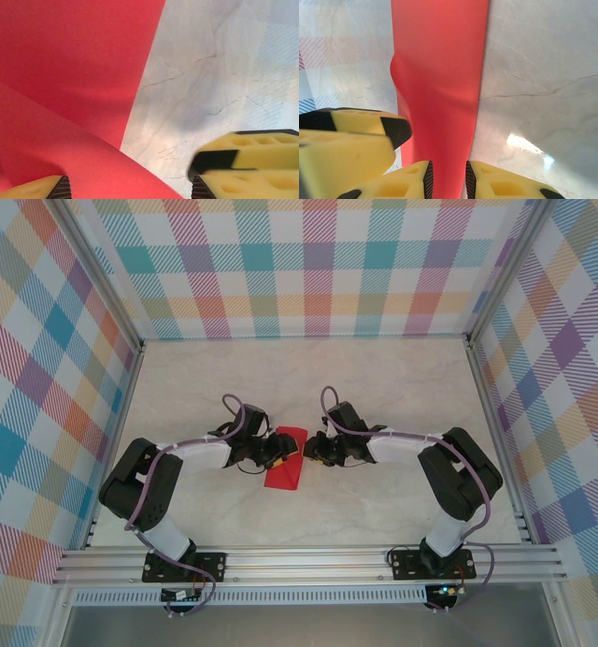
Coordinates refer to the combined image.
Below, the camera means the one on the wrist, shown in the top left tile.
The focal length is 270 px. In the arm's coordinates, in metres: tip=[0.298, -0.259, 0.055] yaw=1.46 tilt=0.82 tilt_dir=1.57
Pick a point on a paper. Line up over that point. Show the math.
Paper: at (49, 22)
Going straight down, the gripper lands at: (73, 151)
Error right in the image ≈ -0.003 m
Error up in the image ≈ 0.053 m
Image right, in the arm's axes = (cos(yaw), sin(yaw)) = (cos(1.46), sin(1.46)) = (0.111, 0.994)
Image up, in the arm's axes = (-sin(yaw), cos(yaw)) = (-0.994, 0.111)
Move = error right * image right + error up * image up = -0.003 * (0.111, 0.994) + 0.053 * (-0.994, 0.111) = (-0.053, 0.003) m
New position = tip + move = (0.298, -0.259) + (-0.053, 0.003) = (0.245, -0.256) m
Distance to move = sqrt((-0.053)^2 + 0.003^2) = 0.053 m
Lined up to begin with (within 0.02 m)? 0.053 >= 0.02, so no
